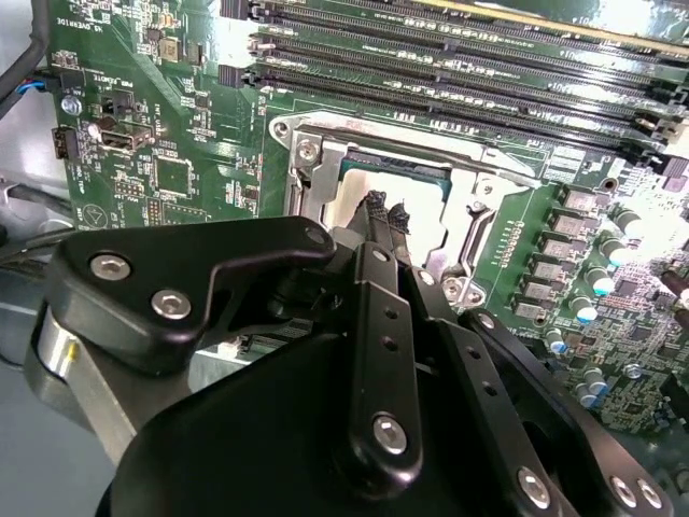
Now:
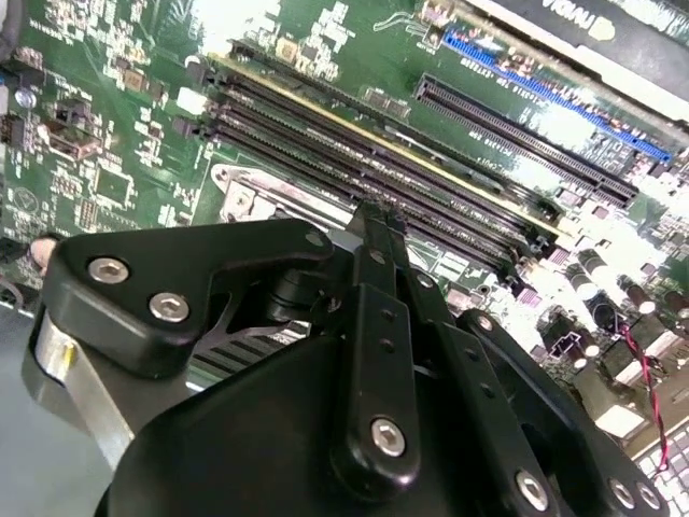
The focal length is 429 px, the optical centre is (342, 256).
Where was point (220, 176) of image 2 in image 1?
[279, 131]
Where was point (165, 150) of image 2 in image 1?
[216, 119]
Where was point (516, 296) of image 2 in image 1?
[660, 173]
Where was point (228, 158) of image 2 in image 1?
[284, 108]
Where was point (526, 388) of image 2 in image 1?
on the gripper
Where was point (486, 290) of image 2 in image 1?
[612, 184]
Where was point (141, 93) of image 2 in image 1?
[179, 62]
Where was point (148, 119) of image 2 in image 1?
[192, 89]
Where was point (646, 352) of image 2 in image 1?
out of view
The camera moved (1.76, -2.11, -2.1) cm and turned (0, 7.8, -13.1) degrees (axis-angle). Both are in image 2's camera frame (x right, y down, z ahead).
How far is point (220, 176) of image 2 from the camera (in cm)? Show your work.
Same point in image 1: (279, 131)
Lens distortion: small
Without the rotation = (279, 131) rotated by (0, -7.8, 13.1) degrees = (249, 110)
Parallax in y = 110 − 176 = -66 px
Pixels from centre = 110 − 256 = -146 px
Depth = (focal length × move down − pixels from centre × move ahead) / parallax = (429 × (-2.11) − (-146) × (-2.1)) / (-66) = (-905.19 − 306.6) / (-66) = -1211.79 / (-66) = 18.4 cm
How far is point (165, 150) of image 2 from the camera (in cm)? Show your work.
Same point in image 1: (216, 119)
Lens distortion: small
Without the rotation = (216, 119) rotated by (0, -7.8, 13.1) degrees = (187, 80)
Parallax in y = 80 − 150 = -70 px
Pixels from centre = 80 − 256 = -176 px
Depth = (focal length × move down − pixels from centre × move ahead) / parallax = (429 × (-2.11) − (-176) × (-2.1)) / (-70) = (-905.19 − 369.6) / (-70) = -1274.79 / (-70) = 18.2 cm
